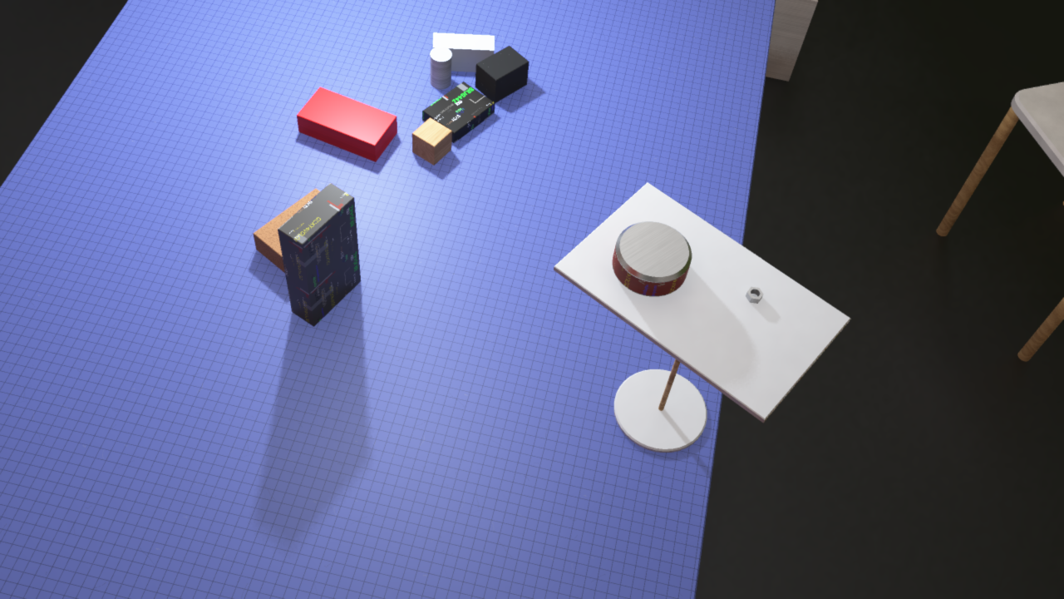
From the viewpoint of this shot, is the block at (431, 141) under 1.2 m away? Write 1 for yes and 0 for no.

0

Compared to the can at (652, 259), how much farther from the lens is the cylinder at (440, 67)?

About 0.52 m further away.

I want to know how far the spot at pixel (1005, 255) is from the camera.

Approximately 2.71 m.

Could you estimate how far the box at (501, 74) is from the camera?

Roughly 1.70 m from the viewpoint.

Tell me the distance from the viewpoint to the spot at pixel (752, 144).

About 1.73 m.

